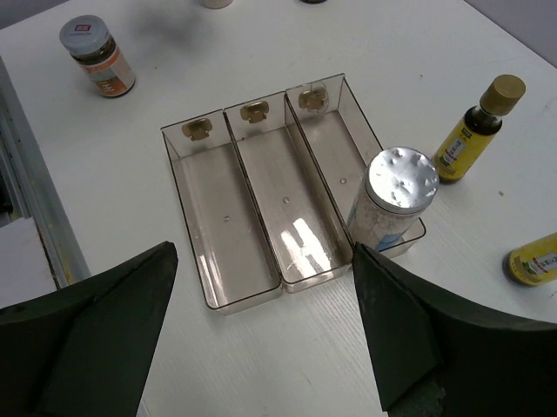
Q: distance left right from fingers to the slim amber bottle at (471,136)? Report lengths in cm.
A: Right: 20.4 centimetres.
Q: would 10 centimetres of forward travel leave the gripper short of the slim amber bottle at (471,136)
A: Yes.
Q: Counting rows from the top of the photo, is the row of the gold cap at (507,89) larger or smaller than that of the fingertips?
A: Smaller.
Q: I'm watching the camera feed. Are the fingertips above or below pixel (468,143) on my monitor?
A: Below.
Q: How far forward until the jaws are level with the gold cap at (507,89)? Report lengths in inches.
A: 7.8 inches.
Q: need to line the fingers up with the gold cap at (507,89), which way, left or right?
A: Right.
